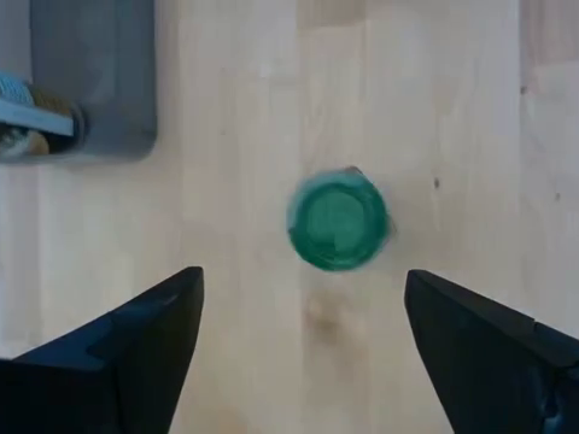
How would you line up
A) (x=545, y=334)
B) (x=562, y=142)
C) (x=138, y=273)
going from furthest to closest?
(x=138, y=273), (x=562, y=142), (x=545, y=334)

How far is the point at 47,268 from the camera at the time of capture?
1.050ft

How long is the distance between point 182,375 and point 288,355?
204mm

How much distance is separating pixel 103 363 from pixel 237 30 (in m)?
0.279

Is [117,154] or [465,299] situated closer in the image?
[465,299]

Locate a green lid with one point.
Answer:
(338, 223)

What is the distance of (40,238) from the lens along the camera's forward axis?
0.321m

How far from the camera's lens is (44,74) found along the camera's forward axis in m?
0.313

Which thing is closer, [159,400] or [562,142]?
[159,400]

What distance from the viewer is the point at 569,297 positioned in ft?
0.824

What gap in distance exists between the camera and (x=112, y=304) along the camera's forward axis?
30.9cm

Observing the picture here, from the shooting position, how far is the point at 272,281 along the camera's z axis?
285mm

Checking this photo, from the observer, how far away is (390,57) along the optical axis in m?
0.267

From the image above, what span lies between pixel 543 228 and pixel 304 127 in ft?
0.541

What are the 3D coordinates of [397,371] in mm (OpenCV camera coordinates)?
(73, 106, 270)

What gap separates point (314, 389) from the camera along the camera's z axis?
0.922ft

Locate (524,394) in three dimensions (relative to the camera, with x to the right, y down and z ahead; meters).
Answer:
(0.037, 0.028, 0.064)

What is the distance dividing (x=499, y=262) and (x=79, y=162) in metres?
0.316
